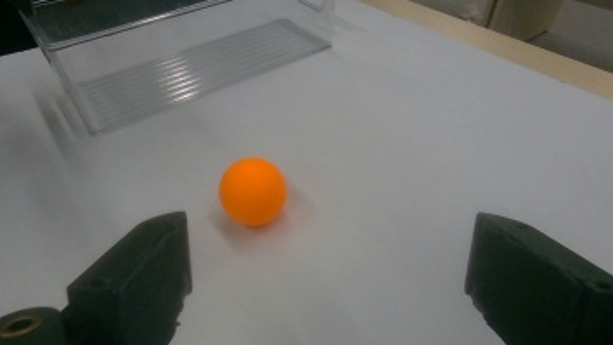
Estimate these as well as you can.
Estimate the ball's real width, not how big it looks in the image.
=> 3.9 centimetres
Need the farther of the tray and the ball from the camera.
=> the tray
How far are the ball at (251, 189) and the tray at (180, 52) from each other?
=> 17.2 centimetres
